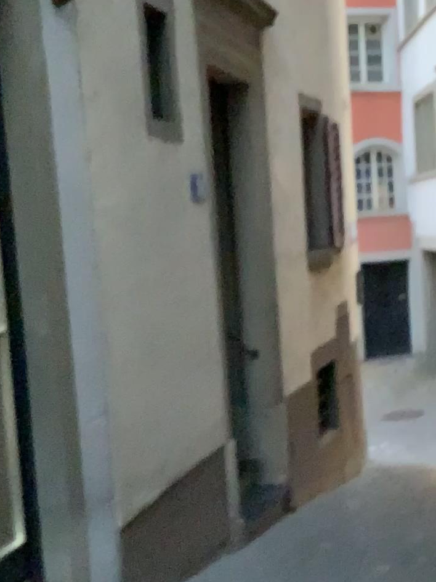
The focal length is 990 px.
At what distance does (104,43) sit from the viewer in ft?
14.9

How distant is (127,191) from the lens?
184 inches

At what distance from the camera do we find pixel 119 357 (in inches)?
177

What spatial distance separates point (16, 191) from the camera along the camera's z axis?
3.99 meters

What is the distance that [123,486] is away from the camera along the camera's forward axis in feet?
15.2

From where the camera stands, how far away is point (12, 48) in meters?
3.94
